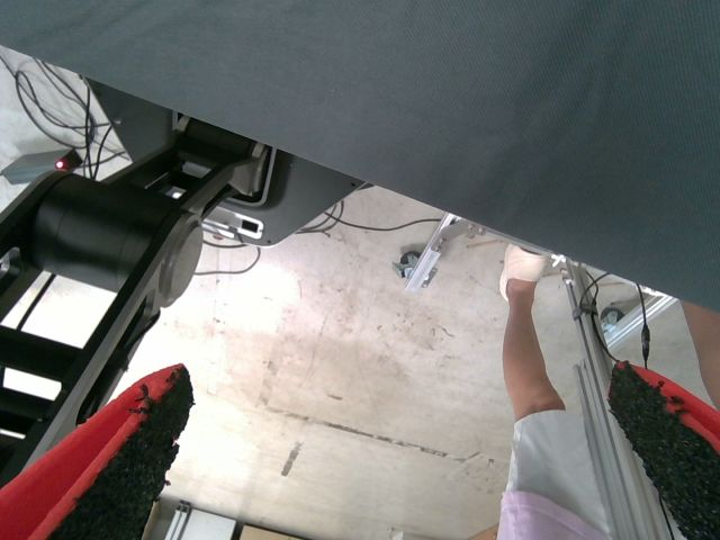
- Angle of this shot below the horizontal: 46 degrees
